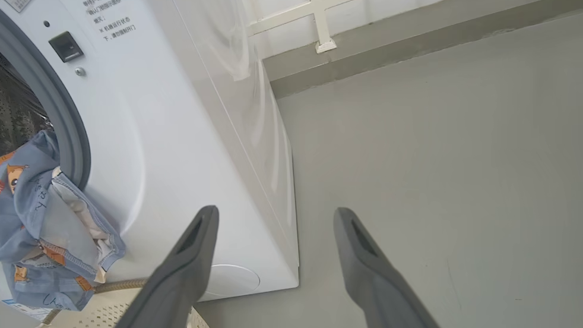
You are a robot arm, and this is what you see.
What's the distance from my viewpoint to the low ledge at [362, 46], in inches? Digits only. 37.1
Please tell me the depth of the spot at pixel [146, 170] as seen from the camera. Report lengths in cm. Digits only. 29.7
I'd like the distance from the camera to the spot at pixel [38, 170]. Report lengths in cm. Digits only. 31.6
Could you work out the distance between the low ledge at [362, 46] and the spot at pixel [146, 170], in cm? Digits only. 83.4
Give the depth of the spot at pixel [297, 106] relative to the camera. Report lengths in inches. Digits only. 36.7
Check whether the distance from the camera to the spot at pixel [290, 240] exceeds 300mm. yes
